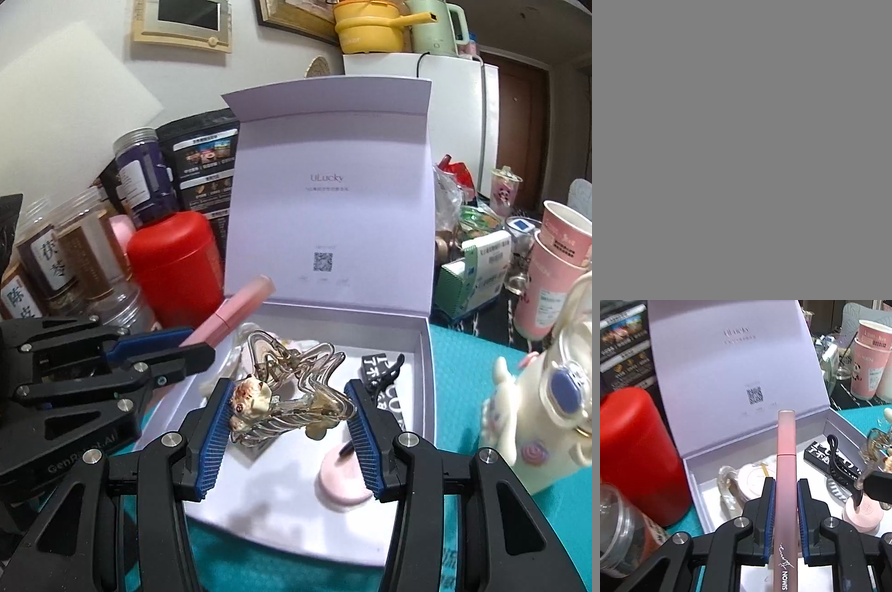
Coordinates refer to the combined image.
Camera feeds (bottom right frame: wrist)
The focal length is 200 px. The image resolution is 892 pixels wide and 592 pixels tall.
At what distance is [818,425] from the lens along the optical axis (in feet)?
0.948

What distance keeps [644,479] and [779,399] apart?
0.187 metres

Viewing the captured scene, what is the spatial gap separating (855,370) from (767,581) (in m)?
0.421

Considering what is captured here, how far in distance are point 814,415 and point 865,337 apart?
0.706ft

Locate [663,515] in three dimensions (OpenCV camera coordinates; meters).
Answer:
(-0.099, 0.081, 0.211)

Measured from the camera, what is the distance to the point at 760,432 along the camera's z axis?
25.2 centimetres

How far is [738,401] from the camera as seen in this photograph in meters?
0.239

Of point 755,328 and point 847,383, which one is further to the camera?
point 847,383

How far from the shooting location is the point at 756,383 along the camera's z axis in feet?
0.792

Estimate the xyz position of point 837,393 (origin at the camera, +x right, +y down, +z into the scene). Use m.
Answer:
(0.206, -0.119, 0.412)

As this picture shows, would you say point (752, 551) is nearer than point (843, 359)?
Yes

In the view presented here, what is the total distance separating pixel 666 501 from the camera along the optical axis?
208 millimetres

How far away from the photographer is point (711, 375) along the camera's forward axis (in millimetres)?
227

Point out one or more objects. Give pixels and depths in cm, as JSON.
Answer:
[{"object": "pink lip-gloss tube", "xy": [785, 488], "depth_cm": 11.1}]

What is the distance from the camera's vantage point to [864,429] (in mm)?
309

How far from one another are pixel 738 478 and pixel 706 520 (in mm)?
57

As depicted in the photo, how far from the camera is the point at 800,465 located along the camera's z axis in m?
0.273

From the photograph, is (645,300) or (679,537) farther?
(645,300)
